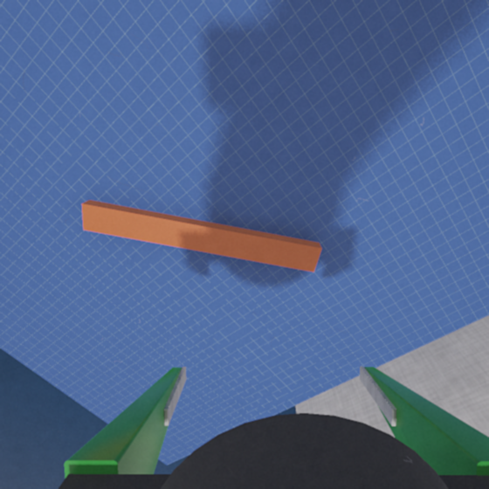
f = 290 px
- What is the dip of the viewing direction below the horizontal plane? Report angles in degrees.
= 65
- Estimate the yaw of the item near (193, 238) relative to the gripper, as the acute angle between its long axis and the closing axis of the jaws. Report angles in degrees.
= 11
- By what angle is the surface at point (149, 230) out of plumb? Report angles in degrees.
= 90
